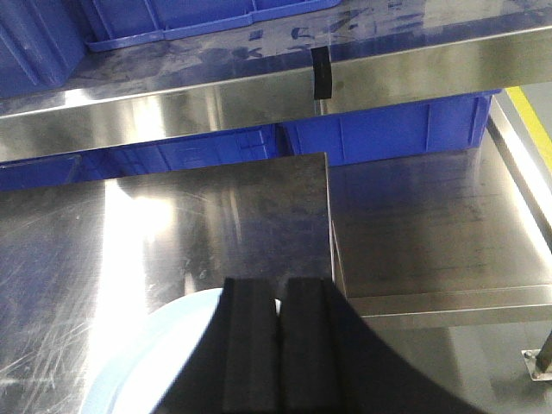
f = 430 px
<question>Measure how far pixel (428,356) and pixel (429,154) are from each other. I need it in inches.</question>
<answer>20 inches</answer>
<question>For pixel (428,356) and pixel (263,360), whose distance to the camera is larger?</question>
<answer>pixel (428,356)</answer>
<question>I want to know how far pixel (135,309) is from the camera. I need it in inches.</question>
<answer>15 inches</answer>
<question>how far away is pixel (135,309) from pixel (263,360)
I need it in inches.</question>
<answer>13 inches</answer>
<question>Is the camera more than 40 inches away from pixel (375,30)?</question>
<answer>no</answer>
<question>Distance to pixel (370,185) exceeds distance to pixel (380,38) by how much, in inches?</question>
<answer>23 inches</answer>
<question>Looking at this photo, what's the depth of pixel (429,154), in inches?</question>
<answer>42 inches</answer>
